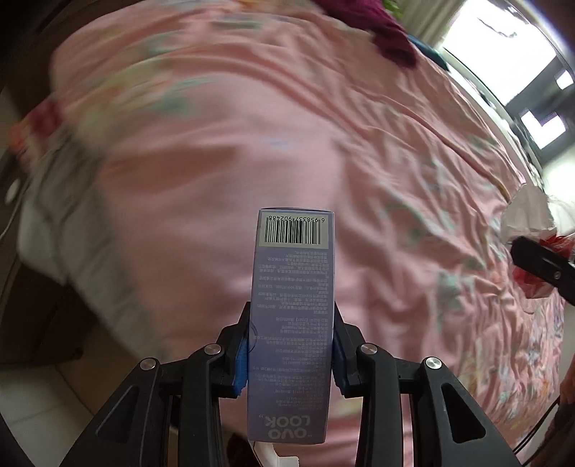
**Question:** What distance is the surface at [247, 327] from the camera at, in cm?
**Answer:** 9.5 centimeters

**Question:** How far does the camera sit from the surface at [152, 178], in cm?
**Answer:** 14.5 centimeters

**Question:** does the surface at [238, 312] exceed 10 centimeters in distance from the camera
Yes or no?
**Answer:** yes

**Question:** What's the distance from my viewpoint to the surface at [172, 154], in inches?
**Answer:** 5.7 inches

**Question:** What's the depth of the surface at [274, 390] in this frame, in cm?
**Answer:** 8.3 centimeters

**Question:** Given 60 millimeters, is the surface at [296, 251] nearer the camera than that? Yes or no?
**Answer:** no

